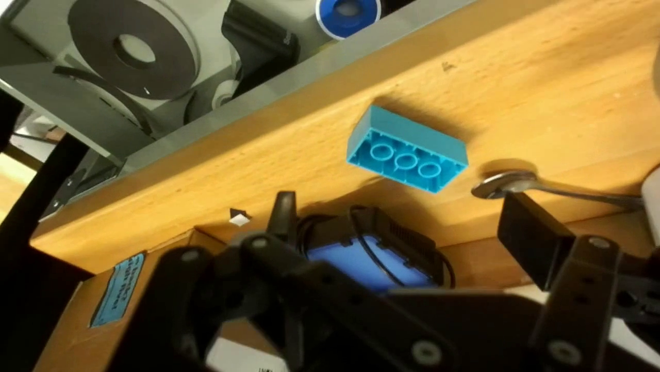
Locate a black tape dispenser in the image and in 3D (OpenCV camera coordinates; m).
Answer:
[258, 46], at (-0.064, -0.122, 0.327)

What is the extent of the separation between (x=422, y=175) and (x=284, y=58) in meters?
0.17

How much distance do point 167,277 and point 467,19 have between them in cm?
20.5

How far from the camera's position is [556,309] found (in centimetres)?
8.0

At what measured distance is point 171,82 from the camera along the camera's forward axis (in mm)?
396

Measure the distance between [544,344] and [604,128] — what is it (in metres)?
0.22

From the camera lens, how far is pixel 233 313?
110mm

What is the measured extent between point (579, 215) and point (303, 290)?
0.993ft

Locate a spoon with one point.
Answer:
(502, 184)

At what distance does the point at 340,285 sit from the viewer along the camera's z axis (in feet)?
0.29

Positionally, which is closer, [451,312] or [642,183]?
[451,312]

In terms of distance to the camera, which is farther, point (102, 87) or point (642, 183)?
point (102, 87)

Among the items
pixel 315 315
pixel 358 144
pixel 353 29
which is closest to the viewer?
pixel 315 315

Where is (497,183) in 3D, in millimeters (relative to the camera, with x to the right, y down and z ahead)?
(119, -3, 273)

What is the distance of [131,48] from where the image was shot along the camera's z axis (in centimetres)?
37.8

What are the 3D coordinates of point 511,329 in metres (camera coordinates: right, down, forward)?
(0.039, 0.031, 0.083)

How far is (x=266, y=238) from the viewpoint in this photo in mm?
117

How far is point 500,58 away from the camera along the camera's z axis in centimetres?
20.5

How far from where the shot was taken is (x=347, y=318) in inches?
3.07
